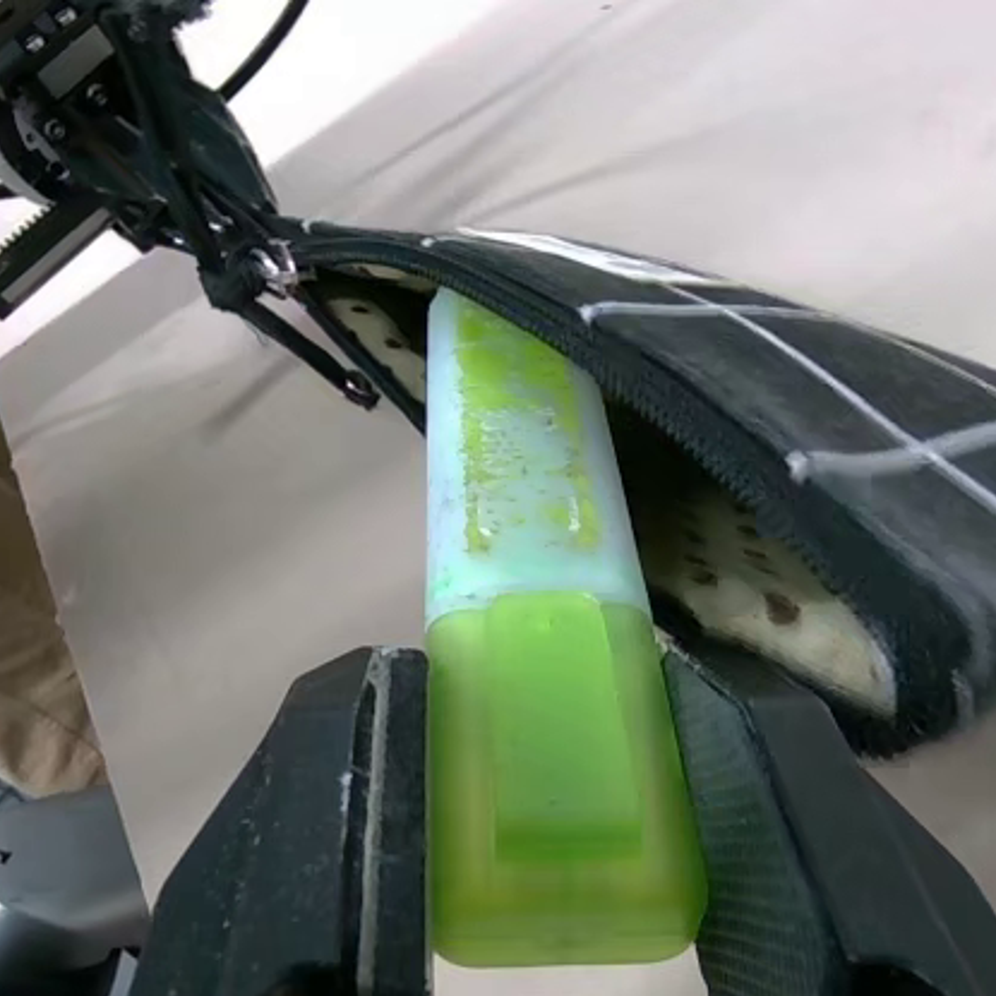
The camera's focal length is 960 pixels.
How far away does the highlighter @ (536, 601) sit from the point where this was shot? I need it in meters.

0.094 meters.

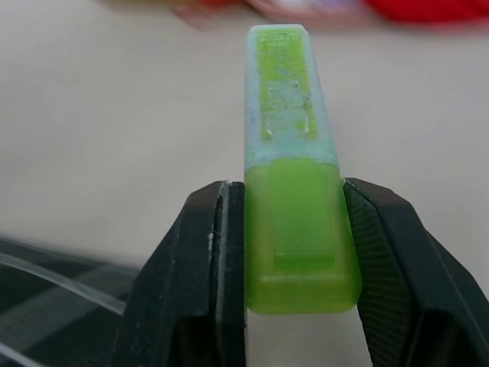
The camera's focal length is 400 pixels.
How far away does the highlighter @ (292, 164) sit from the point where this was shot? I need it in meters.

0.093 meters.

